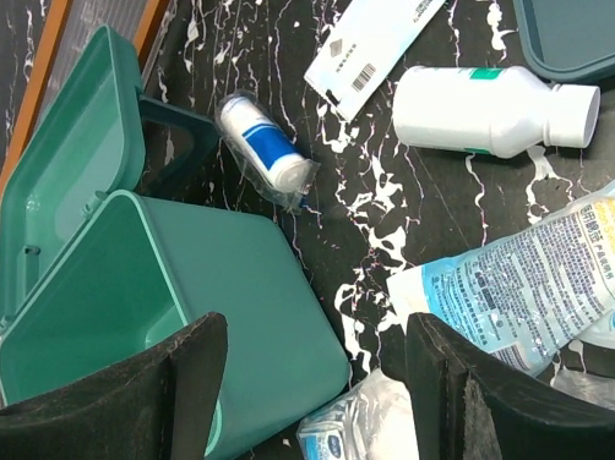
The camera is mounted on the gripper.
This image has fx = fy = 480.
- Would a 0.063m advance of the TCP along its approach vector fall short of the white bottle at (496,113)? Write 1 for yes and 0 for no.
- 1
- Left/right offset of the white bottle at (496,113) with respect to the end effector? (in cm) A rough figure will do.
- About 9cm right.
